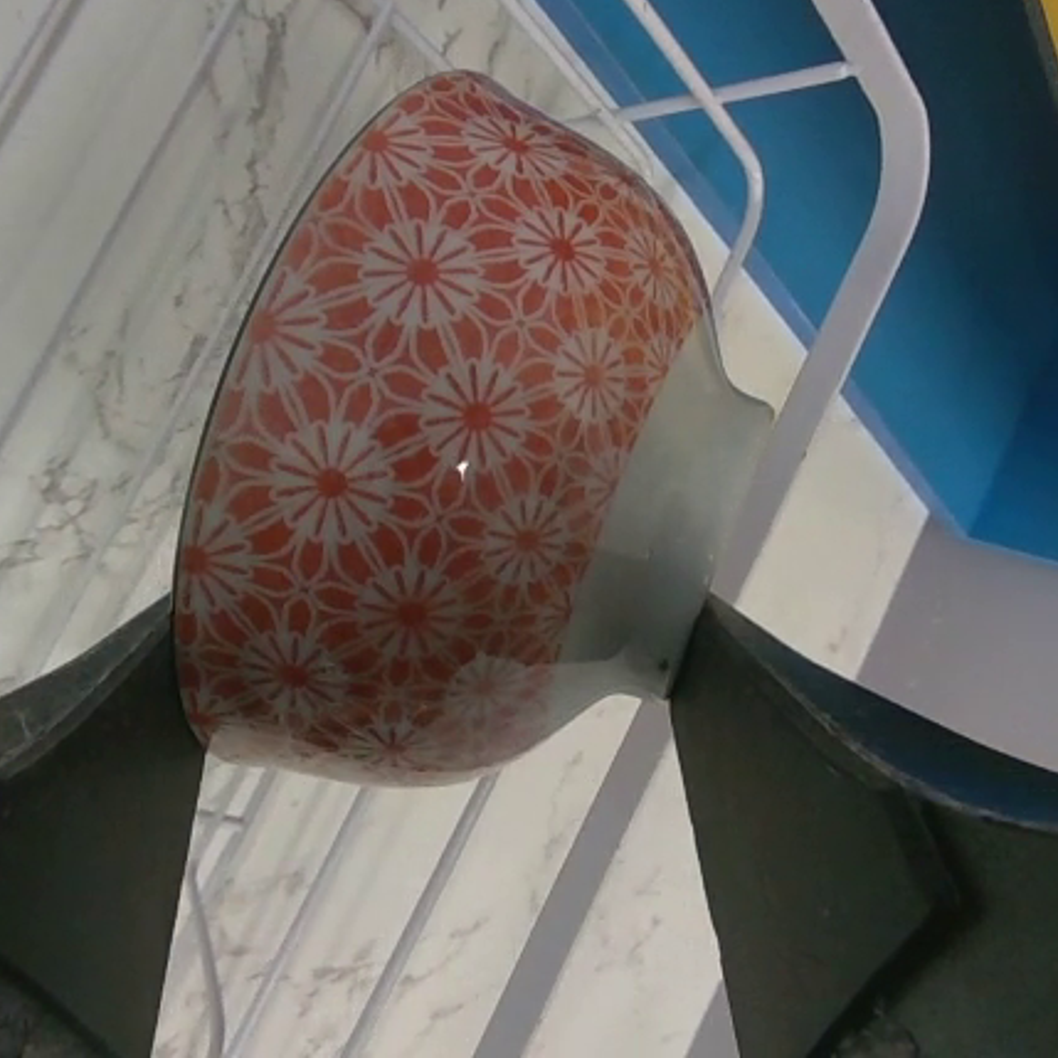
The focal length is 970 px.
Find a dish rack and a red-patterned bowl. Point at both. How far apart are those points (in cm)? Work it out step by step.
Dish rack: at (3, 131), depth ≈ 19.8 cm
Red-patterned bowl: at (482, 435), depth ≈ 10.4 cm
Offset across the image ≈ 11.7 cm
Depth offset = 19.8 - 10.4 = 9.4 cm
Straight-line distance = √(offset across the image² + depth offset²) = √(11.7² + 9.4²) = 15.0 cm
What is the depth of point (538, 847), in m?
0.37
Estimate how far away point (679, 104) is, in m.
0.22
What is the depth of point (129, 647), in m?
0.11
